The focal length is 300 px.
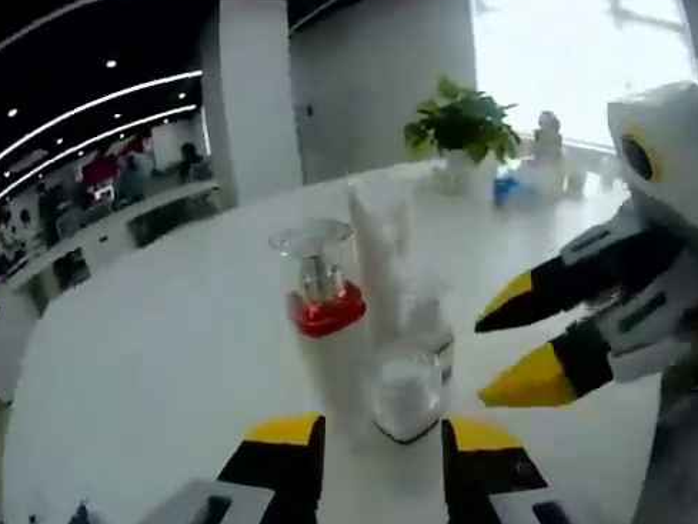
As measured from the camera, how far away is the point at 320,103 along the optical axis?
2903 mm

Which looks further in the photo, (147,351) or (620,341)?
(147,351)

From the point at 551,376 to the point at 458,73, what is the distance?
2.386 meters

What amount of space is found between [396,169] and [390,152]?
139.2 centimetres

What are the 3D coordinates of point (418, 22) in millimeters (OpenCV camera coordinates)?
(486, -1967, 1833)

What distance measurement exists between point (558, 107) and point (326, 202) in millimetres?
1788

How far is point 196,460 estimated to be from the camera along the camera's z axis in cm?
19.8

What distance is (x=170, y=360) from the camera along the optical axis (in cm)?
32.7

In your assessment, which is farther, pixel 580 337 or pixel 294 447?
pixel 580 337

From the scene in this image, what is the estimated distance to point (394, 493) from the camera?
16.1 cm

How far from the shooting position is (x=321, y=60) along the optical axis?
2.664m

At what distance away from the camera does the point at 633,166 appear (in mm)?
82

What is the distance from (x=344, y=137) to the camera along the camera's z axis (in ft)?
9.406

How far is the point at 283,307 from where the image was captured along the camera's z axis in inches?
15.87

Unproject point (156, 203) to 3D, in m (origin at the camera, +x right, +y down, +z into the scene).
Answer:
(-1.654, -0.512, 2.162)

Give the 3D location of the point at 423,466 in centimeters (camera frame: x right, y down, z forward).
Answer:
(5.0, 14.7, 17.7)

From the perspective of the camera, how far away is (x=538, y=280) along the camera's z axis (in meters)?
0.145

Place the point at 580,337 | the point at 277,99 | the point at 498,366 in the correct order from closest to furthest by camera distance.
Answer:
1. the point at 580,337
2. the point at 498,366
3. the point at 277,99

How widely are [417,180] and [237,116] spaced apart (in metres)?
1.944

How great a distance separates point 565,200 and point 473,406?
77.7cm

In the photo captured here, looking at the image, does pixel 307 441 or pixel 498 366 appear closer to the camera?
pixel 307 441

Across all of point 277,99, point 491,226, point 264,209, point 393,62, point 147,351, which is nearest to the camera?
point 147,351

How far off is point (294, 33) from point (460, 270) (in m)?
3.673
